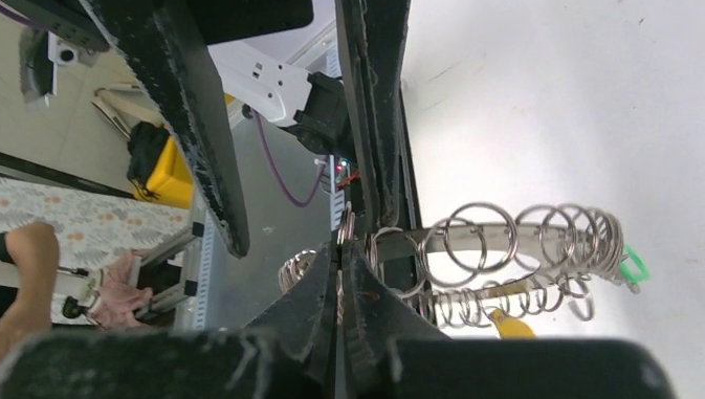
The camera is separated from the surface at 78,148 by 251.2 cm.
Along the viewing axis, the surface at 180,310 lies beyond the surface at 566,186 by 46.4 cm.
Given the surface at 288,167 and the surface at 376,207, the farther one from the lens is the surface at 288,167.
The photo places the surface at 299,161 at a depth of 75.6 cm.
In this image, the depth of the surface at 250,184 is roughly 84.7 cm.
